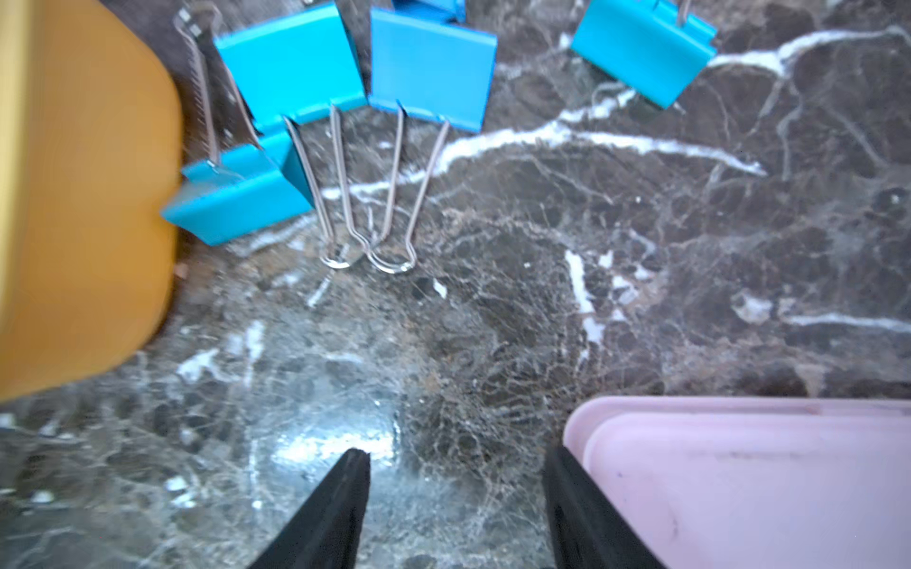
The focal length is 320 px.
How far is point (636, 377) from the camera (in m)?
0.14
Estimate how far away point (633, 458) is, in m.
0.11
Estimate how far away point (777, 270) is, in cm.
13.8
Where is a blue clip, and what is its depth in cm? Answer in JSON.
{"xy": [434, 60], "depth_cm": 13.0}
